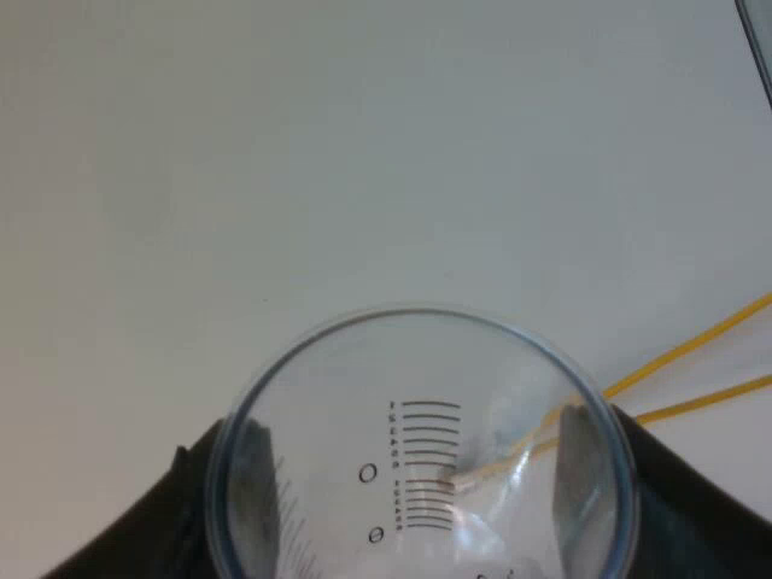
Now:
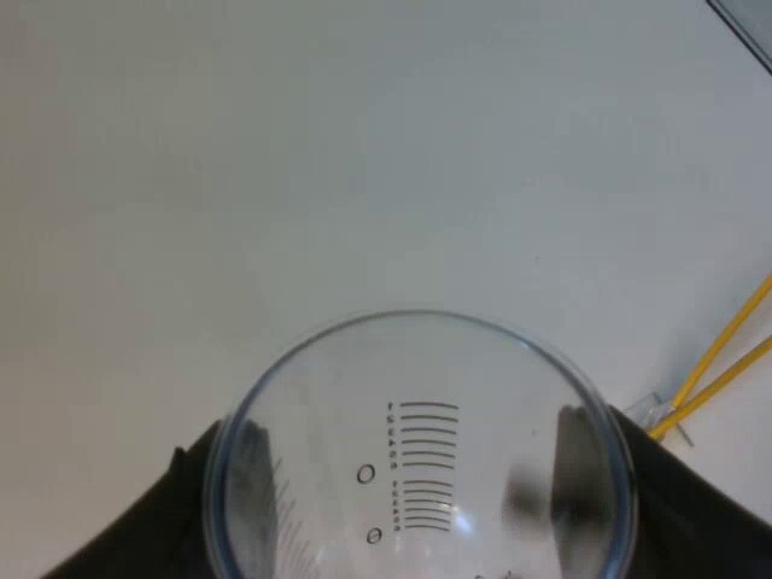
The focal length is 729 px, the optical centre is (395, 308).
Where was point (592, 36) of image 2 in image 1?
[567, 101]
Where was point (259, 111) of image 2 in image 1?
[237, 29]
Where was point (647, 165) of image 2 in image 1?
[567, 236]
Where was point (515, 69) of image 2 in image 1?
[490, 100]
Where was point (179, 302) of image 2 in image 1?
[78, 181]
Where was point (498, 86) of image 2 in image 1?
[469, 108]
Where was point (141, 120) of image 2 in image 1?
out of view
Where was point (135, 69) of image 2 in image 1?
out of view
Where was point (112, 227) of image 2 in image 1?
[38, 78]
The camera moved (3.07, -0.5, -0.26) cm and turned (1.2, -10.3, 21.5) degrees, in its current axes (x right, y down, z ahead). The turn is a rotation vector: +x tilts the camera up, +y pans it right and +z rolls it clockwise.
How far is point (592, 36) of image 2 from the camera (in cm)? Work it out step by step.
In image 1: (567, 101)
Lens distortion: small
With the camera's turn undone = (567, 101) rotated by (-1.2, 10.3, -21.5) degrees = (617, 32)
Disparity in x = 617 - 592 = 25 px
Pixels from centre = 617 - 395 = 222 px
Depth = (focal length × move right - pixels from centre × move ahead) / disparity = (729 × 3.07 - 222 × (-0.26)) / 25 = (2238.03 - (-57.72)) / 25 = 2295.75 / 25 = 91.8 cm
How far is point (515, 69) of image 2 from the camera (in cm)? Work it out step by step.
In image 1: (490, 100)
Lens distortion: small
With the camera's turn undone = (490, 100) rotated by (-1.2, 10.3, -21.5) degrees = (540, 65)
Disparity in x = 540 - 515 = 25 px
Pixels from centre = 540 - 395 = 145 px
Depth = (focal length × move right - pixels from centre × move ahead) / disparity = (729 × 3.07 - 145 × (-0.26)) / 25 = (2238.03 - (-37.7)) / 25 = 2275.73 / 25 = 91.0 cm
